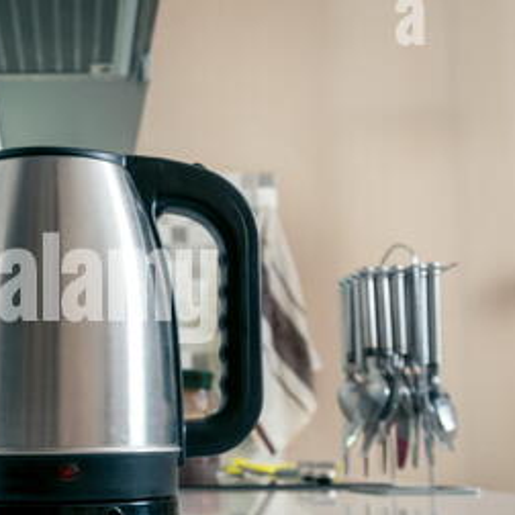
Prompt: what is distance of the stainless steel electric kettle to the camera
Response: 99.2 cm

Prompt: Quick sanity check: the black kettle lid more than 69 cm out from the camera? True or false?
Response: true

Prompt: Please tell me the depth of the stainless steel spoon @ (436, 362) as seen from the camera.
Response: 197.3 cm

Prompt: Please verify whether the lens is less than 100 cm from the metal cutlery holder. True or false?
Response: false

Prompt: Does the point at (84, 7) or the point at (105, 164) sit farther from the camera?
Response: the point at (84, 7)

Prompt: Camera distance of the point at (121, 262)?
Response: 102.5 cm

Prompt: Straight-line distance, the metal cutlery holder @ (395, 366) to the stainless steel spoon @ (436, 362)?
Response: 4.9 cm

